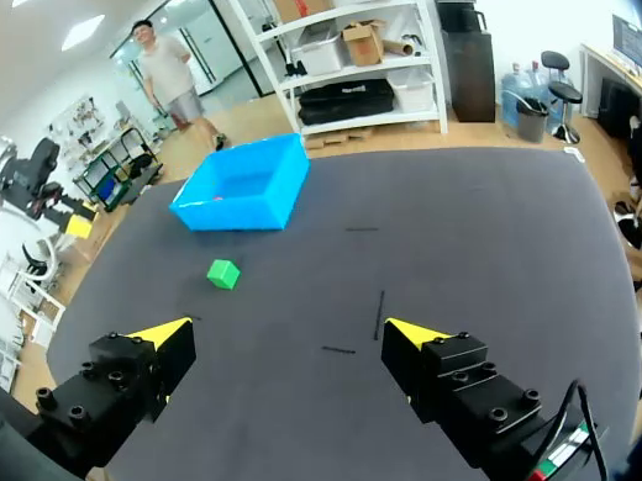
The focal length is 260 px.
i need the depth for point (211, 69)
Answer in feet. 10.3
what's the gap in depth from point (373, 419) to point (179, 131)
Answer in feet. 11.8
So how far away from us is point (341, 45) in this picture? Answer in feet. 4.4
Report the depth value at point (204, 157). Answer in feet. 8.2
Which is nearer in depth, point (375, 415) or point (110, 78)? point (375, 415)
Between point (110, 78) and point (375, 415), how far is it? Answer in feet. 19.0
